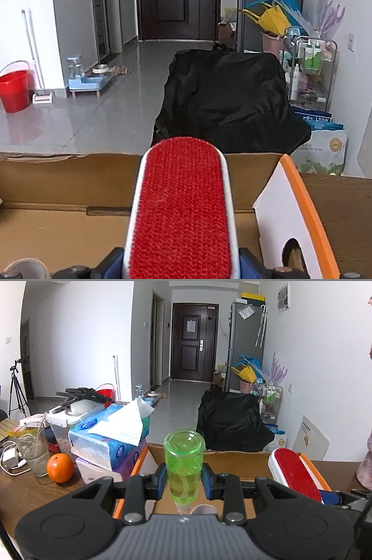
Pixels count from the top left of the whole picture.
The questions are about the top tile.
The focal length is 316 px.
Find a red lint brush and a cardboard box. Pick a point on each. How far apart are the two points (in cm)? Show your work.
Red lint brush: at (183, 222), depth ≈ 14.0 cm
Cardboard box: at (113, 179), depth ≈ 28.9 cm
Gap in the image plane ≈ 6.7 cm
Depth gap = 28.9 − 14.0 = 14.9 cm
Straight-line distance = √(gap in the image plane² + depth gap²) = √(6.7² + 14.9²) = 16.3 cm
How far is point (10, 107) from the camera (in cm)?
238.7
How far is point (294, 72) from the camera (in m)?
1.604
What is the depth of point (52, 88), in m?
2.513
